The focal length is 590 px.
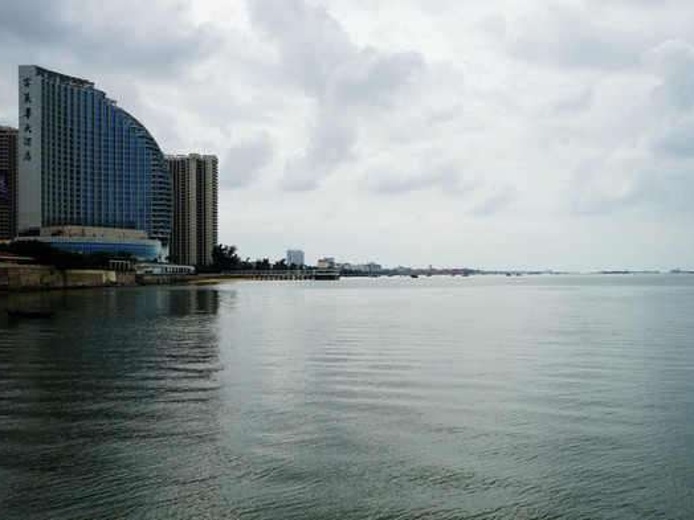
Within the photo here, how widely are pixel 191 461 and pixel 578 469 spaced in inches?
439

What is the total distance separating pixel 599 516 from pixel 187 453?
11.7m

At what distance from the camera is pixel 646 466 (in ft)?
54.9

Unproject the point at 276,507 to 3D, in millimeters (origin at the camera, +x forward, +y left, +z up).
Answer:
(14407, 1682, -5951)

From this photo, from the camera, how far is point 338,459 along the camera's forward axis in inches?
690

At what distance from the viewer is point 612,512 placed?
13869 millimetres

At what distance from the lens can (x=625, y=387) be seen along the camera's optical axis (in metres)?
27.5

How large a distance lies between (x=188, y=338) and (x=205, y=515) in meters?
35.8

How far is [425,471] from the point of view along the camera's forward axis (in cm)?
1656

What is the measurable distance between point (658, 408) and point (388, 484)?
1383 cm

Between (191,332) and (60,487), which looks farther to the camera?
(191,332)

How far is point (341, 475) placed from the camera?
644 inches

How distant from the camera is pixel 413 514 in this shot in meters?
13.9

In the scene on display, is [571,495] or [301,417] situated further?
[301,417]

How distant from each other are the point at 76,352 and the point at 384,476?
30091 millimetres

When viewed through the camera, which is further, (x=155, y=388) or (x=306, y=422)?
(x=155, y=388)

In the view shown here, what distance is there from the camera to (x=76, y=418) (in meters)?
22.4

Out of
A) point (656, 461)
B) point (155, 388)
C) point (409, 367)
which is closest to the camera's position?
point (656, 461)

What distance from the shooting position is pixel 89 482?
1609 cm

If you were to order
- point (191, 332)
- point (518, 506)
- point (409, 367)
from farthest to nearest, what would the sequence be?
1. point (191, 332)
2. point (409, 367)
3. point (518, 506)

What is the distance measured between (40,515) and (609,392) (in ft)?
74.0

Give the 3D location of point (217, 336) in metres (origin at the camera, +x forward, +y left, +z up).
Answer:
(49.72, 10.55, -6.34)

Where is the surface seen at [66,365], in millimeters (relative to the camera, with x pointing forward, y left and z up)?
(34428, 15631, -5954)
